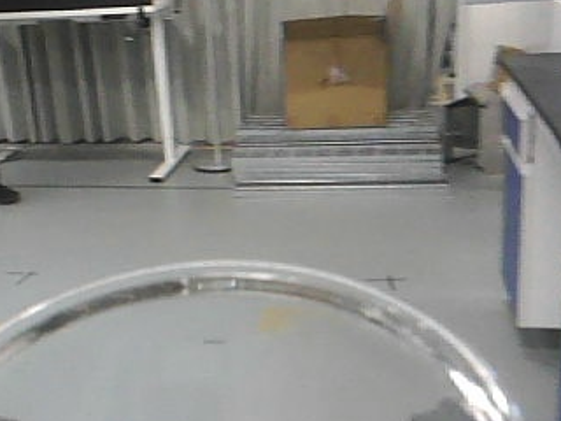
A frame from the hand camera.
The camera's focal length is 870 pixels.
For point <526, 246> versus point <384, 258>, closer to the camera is point <526, 246>.
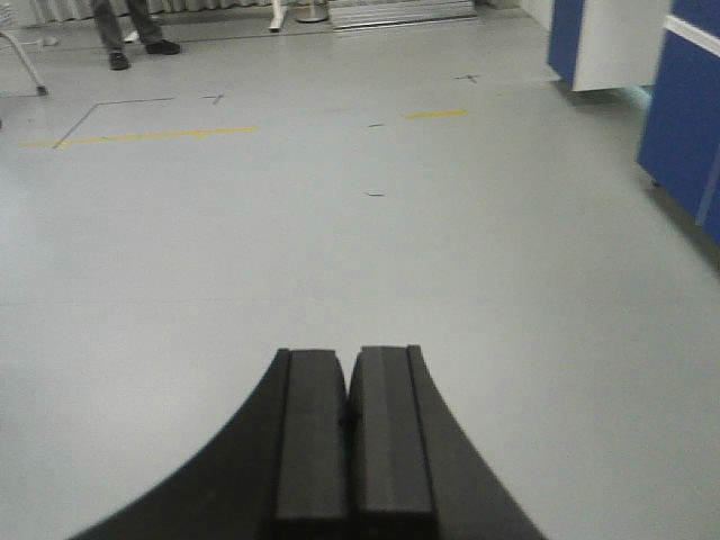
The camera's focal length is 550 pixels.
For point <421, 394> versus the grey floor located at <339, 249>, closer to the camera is point <421, 394>.
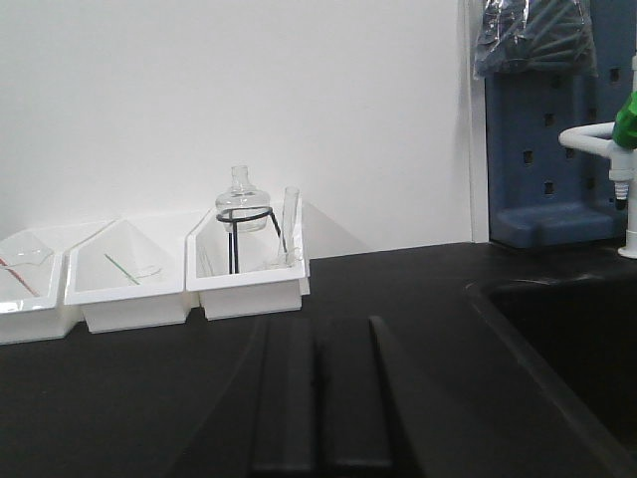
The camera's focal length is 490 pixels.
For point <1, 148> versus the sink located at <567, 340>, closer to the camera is the sink located at <567, 340>.
